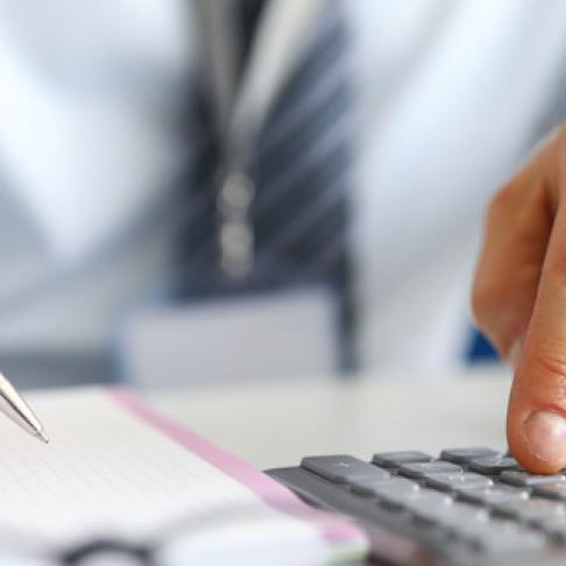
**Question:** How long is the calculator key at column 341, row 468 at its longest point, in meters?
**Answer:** Roughly 0.020 meters

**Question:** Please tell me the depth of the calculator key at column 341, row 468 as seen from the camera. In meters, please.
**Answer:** Roughly 0.340 meters

